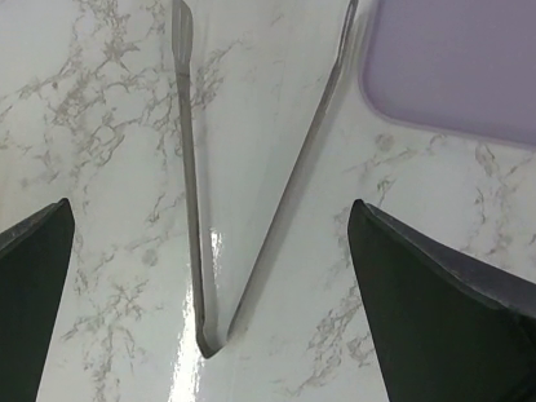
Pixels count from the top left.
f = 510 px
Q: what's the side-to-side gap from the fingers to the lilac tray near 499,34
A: The left/right displacement of the lilac tray near 499,34 relative to the tool tip is 204 millimeters to the right.
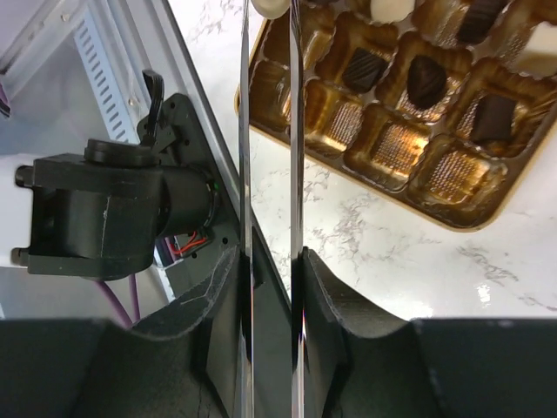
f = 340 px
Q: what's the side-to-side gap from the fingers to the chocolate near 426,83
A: The left/right displacement of the chocolate near 426,83 relative to the tool tip is 94 millimeters to the right.
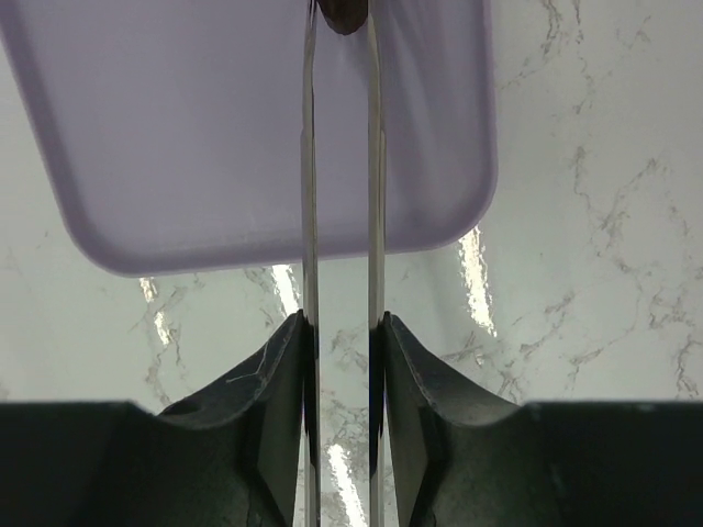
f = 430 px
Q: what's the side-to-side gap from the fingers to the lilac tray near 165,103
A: The left/right displacement of the lilac tray near 165,103 relative to the tool tip is 88 millimeters to the left.
